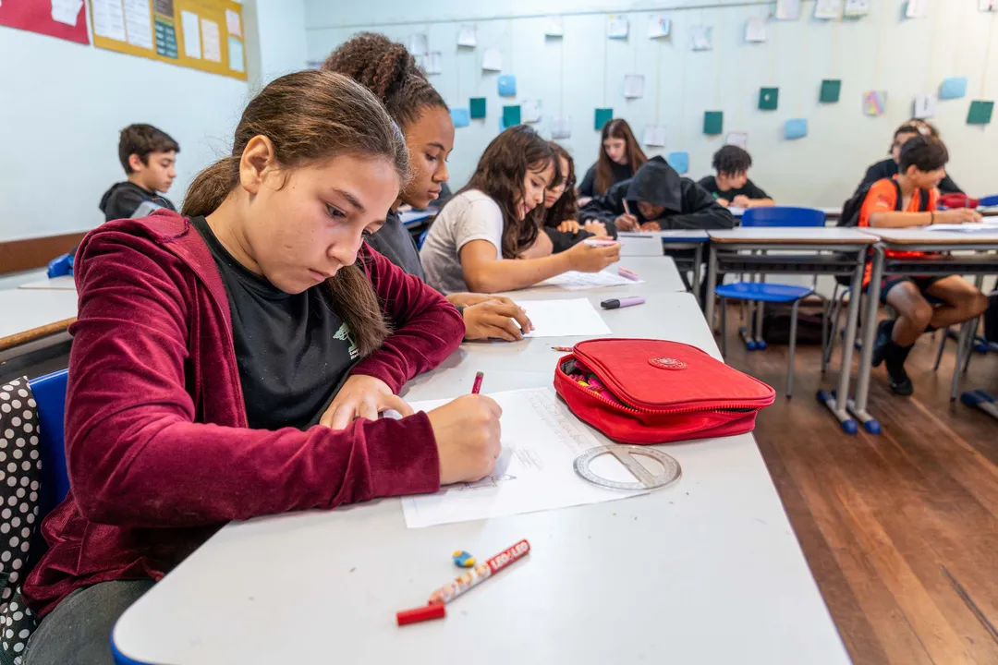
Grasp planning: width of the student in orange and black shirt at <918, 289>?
approximately 1.5 feet
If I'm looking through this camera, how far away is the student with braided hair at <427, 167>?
approximately 5.0 feet
